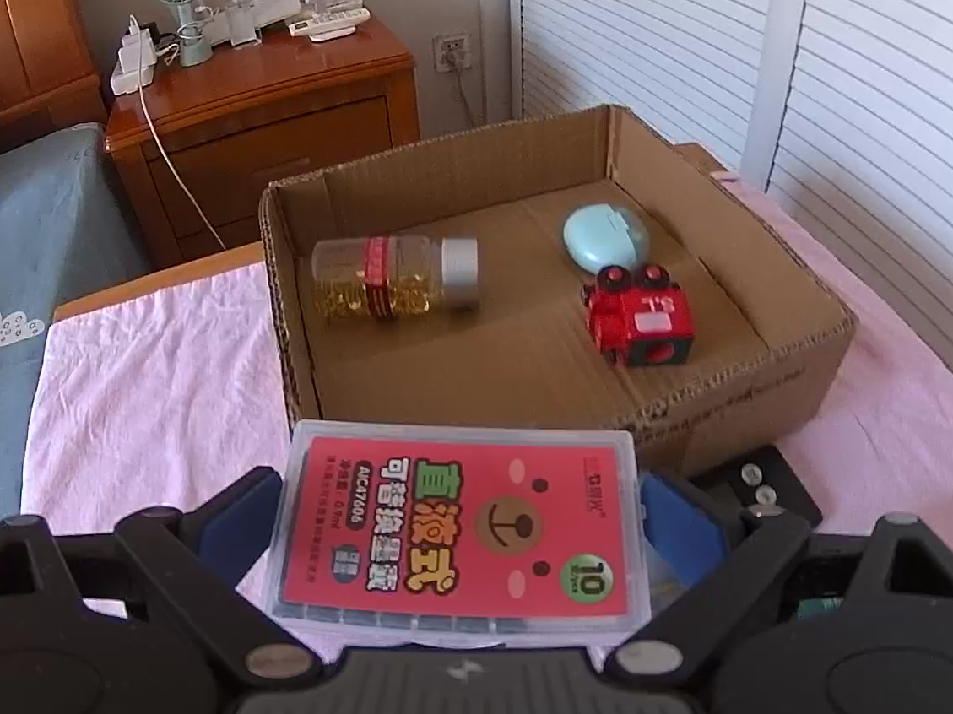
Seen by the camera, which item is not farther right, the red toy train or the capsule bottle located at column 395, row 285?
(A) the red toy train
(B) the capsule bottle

(B)

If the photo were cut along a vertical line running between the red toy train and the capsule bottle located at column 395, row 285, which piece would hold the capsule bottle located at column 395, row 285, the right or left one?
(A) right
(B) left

(B)

